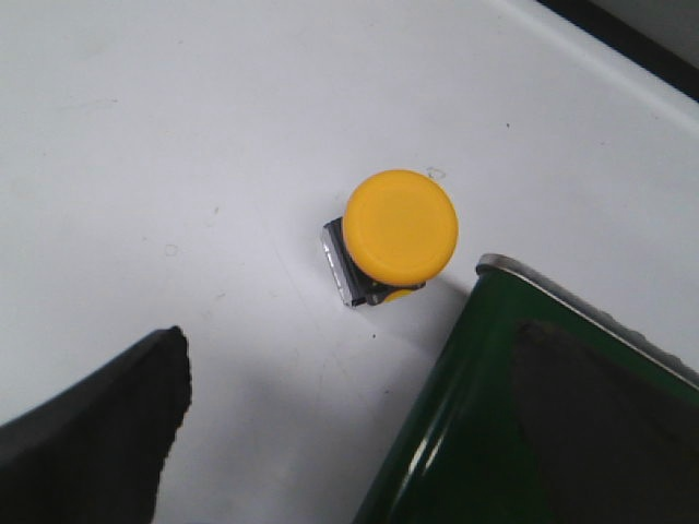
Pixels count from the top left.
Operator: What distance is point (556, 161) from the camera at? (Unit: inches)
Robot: 10.7 inches.
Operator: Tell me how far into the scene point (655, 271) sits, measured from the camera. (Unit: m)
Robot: 0.266 metres.
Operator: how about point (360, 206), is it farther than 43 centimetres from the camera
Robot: No.
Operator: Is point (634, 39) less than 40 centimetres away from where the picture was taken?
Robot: Yes.
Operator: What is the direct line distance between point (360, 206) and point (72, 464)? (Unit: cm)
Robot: 11.4 centimetres.
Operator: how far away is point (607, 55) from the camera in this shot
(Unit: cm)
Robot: 29.1 centimetres.
